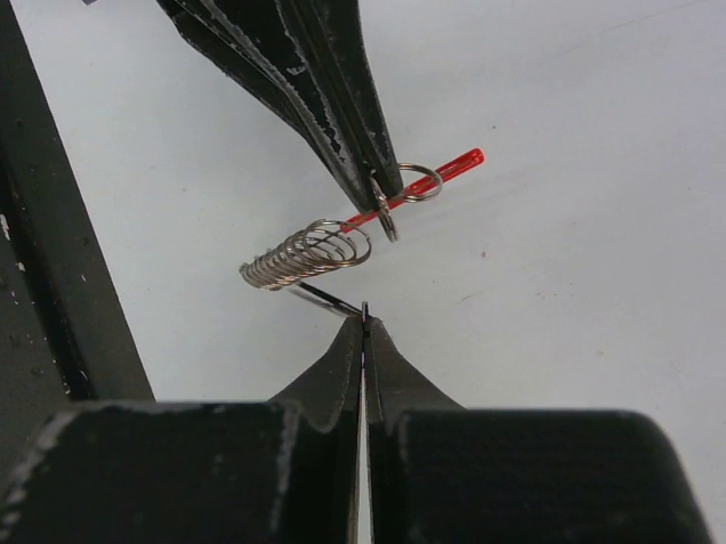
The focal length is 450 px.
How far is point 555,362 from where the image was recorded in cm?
35.3

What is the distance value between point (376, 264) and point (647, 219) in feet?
0.819

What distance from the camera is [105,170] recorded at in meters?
0.274

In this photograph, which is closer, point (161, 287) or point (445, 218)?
point (161, 287)

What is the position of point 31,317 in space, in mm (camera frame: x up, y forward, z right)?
(-27, 257, -192)

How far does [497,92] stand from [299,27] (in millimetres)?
295

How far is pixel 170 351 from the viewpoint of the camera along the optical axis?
11.03 inches

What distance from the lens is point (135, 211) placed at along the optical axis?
27.7 cm

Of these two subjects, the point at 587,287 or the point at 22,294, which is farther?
the point at 587,287

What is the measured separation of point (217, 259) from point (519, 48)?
28.6cm

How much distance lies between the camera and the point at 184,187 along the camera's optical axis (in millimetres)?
285

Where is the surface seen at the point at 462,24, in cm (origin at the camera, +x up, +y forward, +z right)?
(19.1, 34.1, 7.7)

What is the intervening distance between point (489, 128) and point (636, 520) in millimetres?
349

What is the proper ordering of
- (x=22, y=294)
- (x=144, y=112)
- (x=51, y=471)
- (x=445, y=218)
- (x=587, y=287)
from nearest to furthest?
(x=51, y=471)
(x=22, y=294)
(x=144, y=112)
(x=445, y=218)
(x=587, y=287)

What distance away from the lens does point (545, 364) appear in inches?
13.78

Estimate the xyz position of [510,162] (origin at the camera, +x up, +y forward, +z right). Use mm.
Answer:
(86, 348, 116)

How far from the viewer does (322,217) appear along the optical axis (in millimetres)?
308

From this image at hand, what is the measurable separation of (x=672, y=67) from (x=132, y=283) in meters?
0.477

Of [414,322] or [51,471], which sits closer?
[51,471]

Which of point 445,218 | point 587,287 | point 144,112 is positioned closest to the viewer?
point 144,112

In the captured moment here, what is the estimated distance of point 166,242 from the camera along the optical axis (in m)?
0.282

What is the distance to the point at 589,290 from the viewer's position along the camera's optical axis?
363 millimetres

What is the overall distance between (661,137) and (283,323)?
363 millimetres
